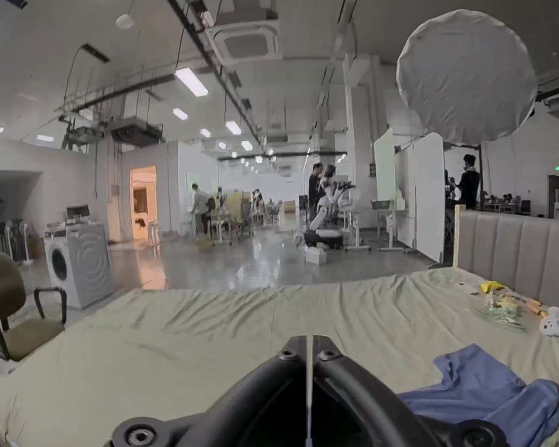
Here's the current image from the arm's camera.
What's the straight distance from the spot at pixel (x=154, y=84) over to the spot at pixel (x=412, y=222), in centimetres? 589.9 cm
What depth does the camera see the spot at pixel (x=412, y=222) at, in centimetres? 355.6 cm
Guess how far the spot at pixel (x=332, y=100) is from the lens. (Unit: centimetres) 686.1 cm
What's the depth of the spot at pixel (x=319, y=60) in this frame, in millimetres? 5788 mm
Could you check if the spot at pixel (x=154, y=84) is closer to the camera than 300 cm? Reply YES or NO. NO
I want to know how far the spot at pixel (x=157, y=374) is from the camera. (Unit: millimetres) 532 mm
